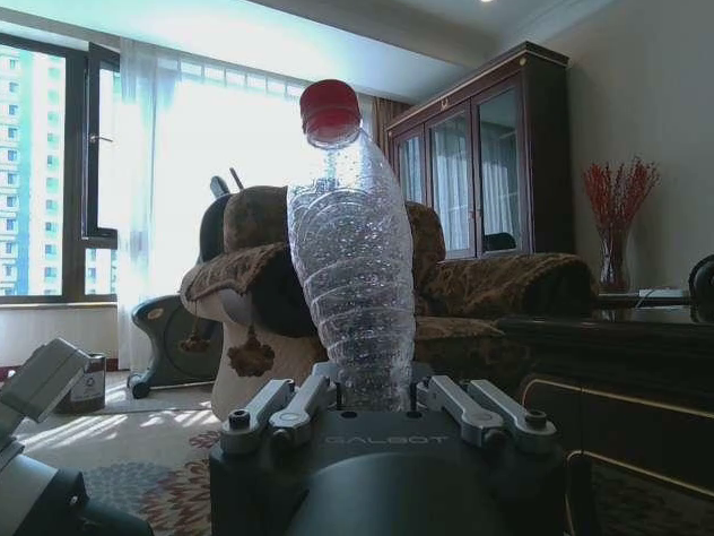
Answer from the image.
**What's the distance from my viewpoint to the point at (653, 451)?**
55 cm or so.

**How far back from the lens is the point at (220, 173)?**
335 cm, roughly.

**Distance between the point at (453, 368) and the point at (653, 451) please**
The distance is about 56 cm.

